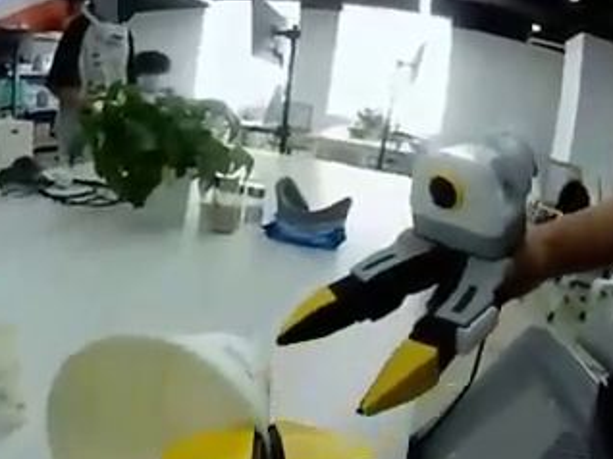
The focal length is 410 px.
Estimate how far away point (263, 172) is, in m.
1.587
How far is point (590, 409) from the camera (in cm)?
19.4
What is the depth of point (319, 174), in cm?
168.8
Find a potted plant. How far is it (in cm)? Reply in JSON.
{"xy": [149, 143], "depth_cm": 74.6}
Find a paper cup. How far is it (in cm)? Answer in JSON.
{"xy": [128, 396], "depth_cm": 10.5}
